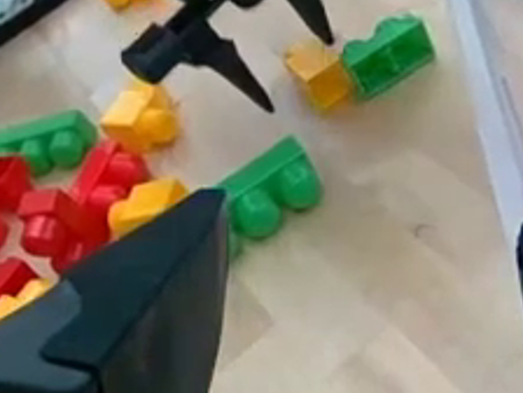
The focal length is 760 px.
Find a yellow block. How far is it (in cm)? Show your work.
Position in the image: (321, 78)
Edge pixels: (302, 45), (339, 102)
Apparent size = √((339 - 302)² + (102 - 45)²) = 68 px
Actual size ≈ 5.1 cm
Depth = focal length · actual size / apparent size = 760 · 5.1 / 68 = 57.0 cm
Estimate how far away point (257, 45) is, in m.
0.663
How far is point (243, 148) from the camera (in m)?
0.568
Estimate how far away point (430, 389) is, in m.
0.376
